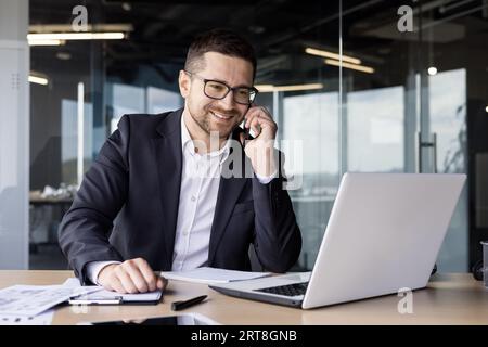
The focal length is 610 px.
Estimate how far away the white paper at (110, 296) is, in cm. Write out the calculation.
Edge pixels: (71, 297), (162, 297)
True size parallel to the image plane ≈ 20.8 cm
Size in the image = 162 - 71 = 91 px
Distance from the camera = focal length · true size / size in the image = 610 · 20.8 / 91 = 139.4 cm
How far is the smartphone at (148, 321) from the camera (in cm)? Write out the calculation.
Edge pixels: (77, 323), (219, 323)
True size parallel to the image plane ≈ 27.6 cm
Size in the image = 219 - 77 = 142 px
Distance from the camera = focal length · true size / size in the image = 610 · 27.6 / 142 = 118.6 cm
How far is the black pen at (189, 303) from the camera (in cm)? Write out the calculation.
Edge pixels: (171, 307), (207, 298)
True size parallel to the image plane ≈ 8.0 cm
Size in the image = √((207 - 171)² + (307 - 298)²) = 37 px
Distance from the camera = focal length · true size / size in the image = 610 · 8.0 / 37 = 131.9 cm
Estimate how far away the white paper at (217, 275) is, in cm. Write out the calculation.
Edge pixels: (160, 274), (273, 274)
True size parallel to the image plane ≈ 33.0 cm
Size in the image = 273 - 160 = 113 px
Distance from the camera = focal length · true size / size in the image = 610 · 33.0 / 113 = 178.1 cm
